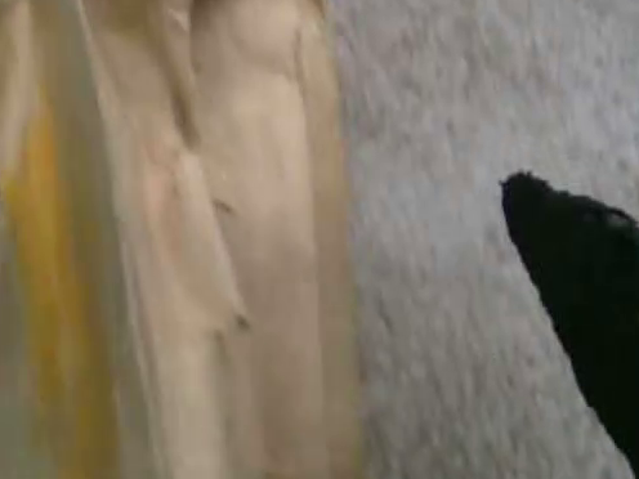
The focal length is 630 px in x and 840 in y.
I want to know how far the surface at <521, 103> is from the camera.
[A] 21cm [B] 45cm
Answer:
[A] 21cm
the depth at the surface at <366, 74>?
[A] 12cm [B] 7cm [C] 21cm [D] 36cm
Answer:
[C] 21cm
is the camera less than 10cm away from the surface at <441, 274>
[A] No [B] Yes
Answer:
[A] No
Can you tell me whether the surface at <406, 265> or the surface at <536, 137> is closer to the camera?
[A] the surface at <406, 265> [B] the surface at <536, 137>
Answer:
[A] the surface at <406, 265>
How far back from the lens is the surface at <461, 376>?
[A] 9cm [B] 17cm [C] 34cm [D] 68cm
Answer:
[B] 17cm
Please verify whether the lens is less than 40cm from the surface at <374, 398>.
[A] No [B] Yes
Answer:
[B] Yes
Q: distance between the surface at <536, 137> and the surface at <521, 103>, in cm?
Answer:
1cm
